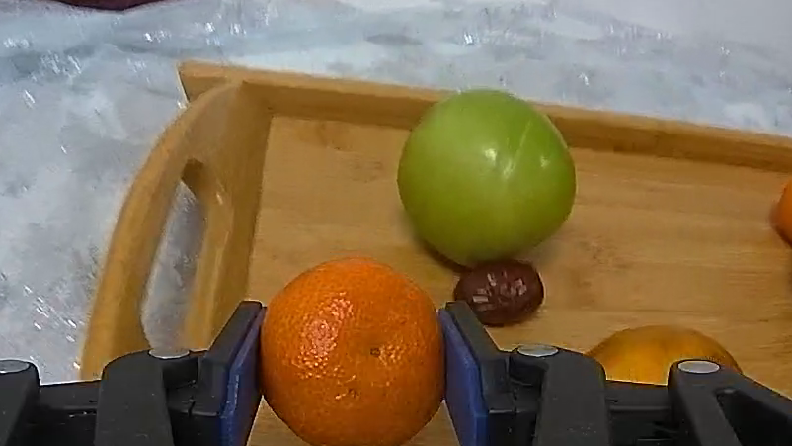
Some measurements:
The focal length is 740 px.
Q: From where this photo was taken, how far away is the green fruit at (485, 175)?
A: About 23.0 centimeters
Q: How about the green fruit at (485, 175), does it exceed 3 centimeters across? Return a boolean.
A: True
